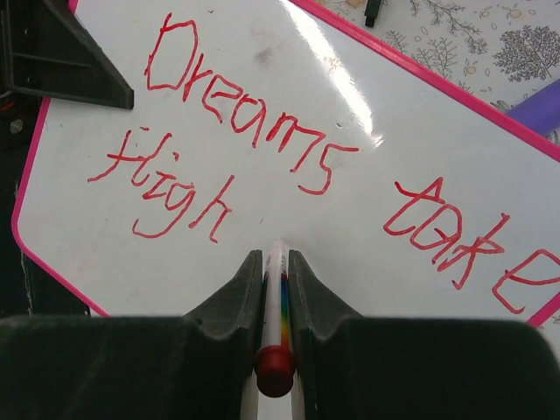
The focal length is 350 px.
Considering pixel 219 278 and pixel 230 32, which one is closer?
pixel 230 32

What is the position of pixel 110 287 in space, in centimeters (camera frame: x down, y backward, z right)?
(5.5, -25.8, -12.8)

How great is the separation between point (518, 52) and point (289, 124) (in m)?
0.263

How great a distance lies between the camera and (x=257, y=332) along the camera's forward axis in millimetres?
94

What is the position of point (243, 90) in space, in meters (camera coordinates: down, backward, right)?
(-0.070, -0.196, -0.021)

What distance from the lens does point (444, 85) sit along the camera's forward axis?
167 millimetres

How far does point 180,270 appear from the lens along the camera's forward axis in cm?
23.5

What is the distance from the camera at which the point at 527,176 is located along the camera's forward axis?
0.543 feet

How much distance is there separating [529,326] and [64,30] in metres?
0.273

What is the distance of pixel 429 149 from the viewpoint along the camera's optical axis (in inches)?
6.89

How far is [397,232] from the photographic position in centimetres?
18.8

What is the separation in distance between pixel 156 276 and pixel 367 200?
0.155 metres

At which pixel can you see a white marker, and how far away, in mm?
(277, 293), 113 mm

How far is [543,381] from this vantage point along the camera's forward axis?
1.21 inches

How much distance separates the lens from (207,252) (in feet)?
0.741

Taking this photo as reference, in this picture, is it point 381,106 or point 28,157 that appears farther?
point 28,157

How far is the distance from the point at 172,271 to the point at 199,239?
1.32 inches

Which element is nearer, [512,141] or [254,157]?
[512,141]
